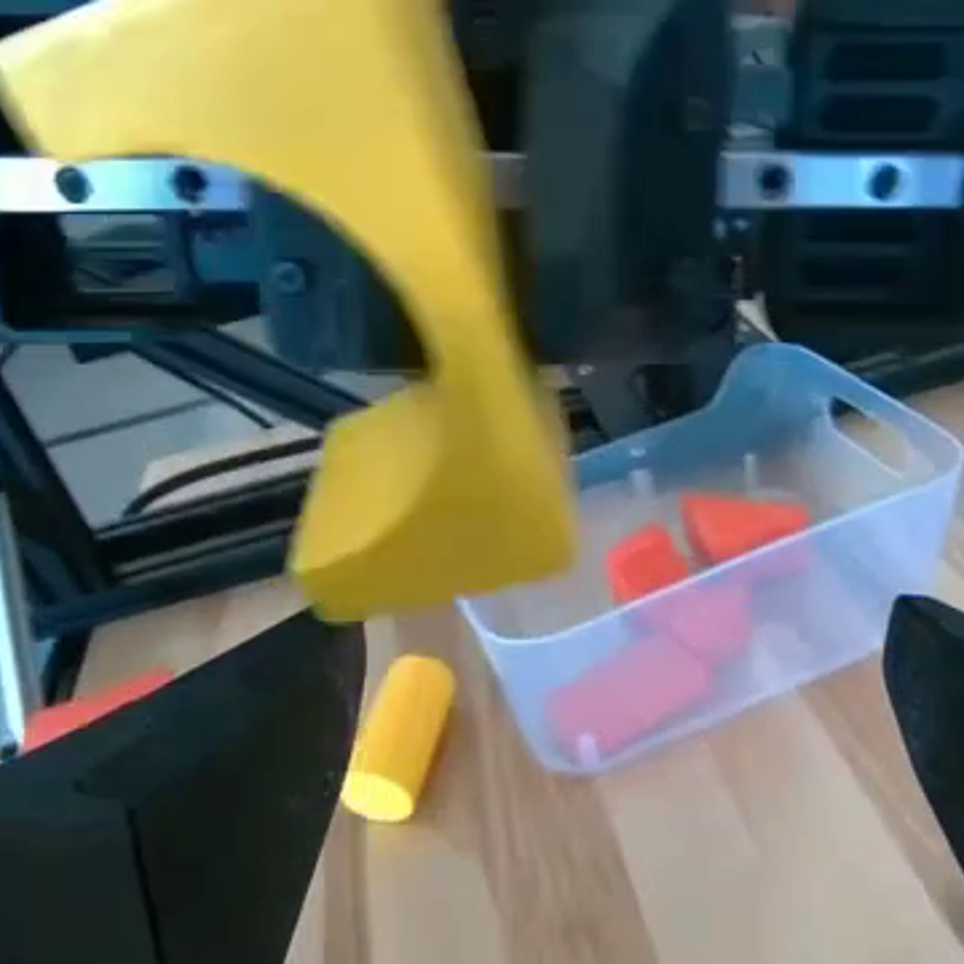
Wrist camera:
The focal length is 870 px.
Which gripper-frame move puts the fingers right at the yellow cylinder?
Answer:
7 centimeters to the left, 15 centimeters down, 18 centimeters forward.
